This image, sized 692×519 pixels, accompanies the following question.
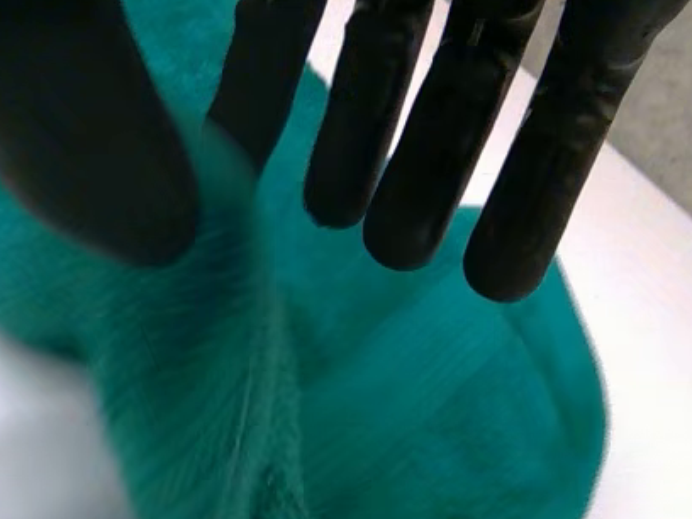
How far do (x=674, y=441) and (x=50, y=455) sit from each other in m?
0.291

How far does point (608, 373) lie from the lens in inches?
13.74

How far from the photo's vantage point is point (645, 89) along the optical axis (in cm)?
60.8

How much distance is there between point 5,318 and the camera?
19.3cm

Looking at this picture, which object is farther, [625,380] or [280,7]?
[625,380]

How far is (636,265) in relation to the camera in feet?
1.517

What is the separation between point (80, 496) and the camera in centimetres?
17.5

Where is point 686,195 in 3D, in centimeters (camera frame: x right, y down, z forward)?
(29.8, -5.5, 60.9)

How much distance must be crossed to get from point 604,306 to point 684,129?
0.281 m

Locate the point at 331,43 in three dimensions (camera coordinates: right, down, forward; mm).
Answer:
(-11, -153, 479)

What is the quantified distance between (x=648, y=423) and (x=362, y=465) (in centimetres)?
18.5

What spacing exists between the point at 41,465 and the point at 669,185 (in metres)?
0.586

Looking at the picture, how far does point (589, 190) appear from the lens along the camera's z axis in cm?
51.3

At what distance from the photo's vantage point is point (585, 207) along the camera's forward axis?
1.588 ft

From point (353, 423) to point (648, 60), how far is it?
505 mm

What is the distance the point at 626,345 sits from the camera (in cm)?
38.1

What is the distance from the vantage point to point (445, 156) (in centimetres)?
12.6

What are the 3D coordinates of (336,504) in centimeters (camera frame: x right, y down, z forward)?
(-0.3, 7.5, 20.1)

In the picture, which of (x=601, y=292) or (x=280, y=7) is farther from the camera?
(x=601, y=292)
